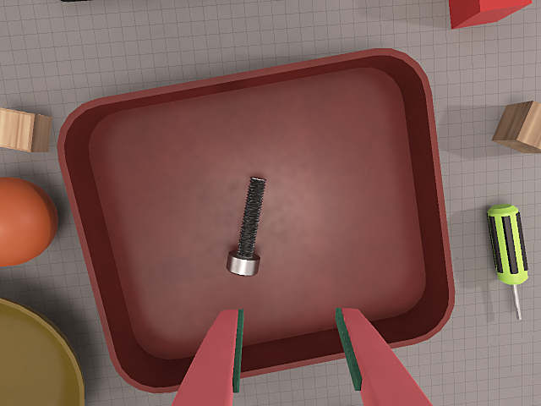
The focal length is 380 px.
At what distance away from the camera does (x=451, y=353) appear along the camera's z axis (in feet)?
0.992

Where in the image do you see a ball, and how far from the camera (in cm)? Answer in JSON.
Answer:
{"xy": [24, 221], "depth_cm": 22.7}

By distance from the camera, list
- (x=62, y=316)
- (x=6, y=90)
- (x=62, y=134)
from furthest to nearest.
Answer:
(x=62, y=316) > (x=6, y=90) > (x=62, y=134)

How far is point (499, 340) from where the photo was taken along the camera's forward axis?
0.303m

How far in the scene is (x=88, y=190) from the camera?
0.255 m

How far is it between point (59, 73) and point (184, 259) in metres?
0.153

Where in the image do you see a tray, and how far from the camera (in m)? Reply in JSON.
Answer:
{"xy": [314, 222], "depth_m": 0.279}

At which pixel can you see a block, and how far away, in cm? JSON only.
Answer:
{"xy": [24, 130], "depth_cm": 24.1}

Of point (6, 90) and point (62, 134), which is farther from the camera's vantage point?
point (6, 90)

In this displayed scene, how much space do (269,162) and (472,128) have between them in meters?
0.150

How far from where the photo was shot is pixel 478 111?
0.908ft

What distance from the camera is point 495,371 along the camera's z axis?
1.005ft

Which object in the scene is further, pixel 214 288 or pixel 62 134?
pixel 214 288

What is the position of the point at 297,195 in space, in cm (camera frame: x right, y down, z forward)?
(2.0, -0.5, 27.6)

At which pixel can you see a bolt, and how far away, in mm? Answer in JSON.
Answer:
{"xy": [244, 254], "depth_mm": 264}

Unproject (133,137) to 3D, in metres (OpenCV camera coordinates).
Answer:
(-0.095, -0.045, 0.265)

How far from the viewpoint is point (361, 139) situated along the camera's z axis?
0.894 feet

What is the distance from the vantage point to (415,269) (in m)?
0.288

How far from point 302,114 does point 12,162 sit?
0.205 m

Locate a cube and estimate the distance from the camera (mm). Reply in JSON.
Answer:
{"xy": [521, 128], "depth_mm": 253}

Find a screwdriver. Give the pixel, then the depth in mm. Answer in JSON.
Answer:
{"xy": [508, 247], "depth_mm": 272}

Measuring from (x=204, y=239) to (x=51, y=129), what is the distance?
0.426ft

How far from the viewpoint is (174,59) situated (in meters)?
0.262
